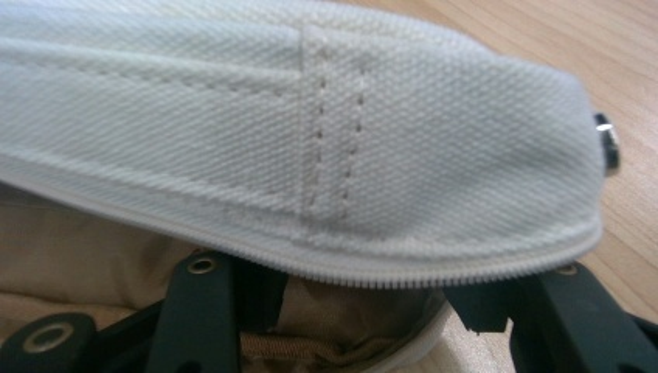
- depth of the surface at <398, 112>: 5 centimetres.
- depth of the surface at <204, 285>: 6 centimetres.
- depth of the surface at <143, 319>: 6 centimetres.
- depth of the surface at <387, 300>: 10 centimetres.
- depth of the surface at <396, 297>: 10 centimetres.
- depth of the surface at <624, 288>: 11 centimetres.
